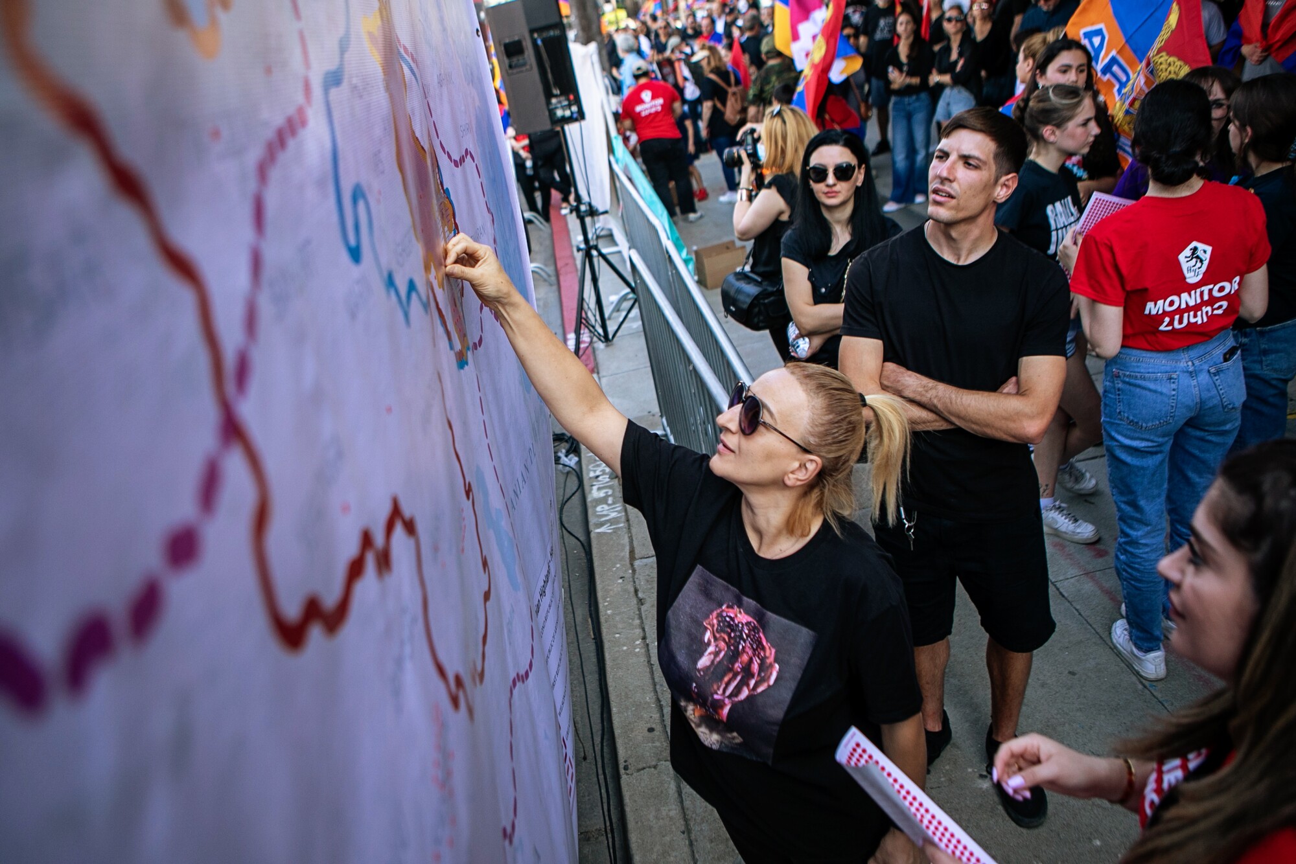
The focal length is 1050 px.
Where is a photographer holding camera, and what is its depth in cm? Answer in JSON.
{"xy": [768, 208], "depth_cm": 344.7}
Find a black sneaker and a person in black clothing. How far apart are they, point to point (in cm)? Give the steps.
Black sneaker: at (1009, 803), depth ≈ 254.6 cm
Person in black clothing: at (965, 413), depth ≈ 229.3 cm
Gap in the image plane ≈ 95.9 cm
Depth gap = 254.6 - 229.3 = 25.3 cm
Straight-line distance = sqrt(gap in the image plane^2 + depth gap^2) = sqrt(95.9^2 + 25.3^2) = 99.2 cm
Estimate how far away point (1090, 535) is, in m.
3.477
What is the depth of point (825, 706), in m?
1.883
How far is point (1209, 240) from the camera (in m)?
2.529
